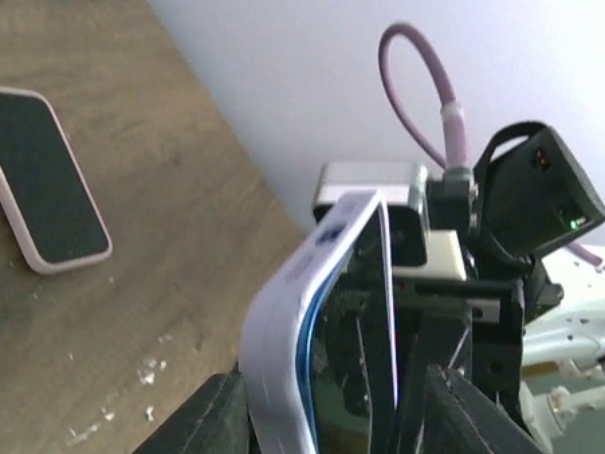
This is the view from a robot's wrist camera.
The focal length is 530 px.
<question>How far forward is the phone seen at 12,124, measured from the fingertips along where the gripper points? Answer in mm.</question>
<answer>Something like 321 mm.</answer>
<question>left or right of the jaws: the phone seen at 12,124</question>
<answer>Should be left.</answer>
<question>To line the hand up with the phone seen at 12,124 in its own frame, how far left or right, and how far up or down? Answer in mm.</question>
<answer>It's 248 mm left and 38 mm down.</answer>
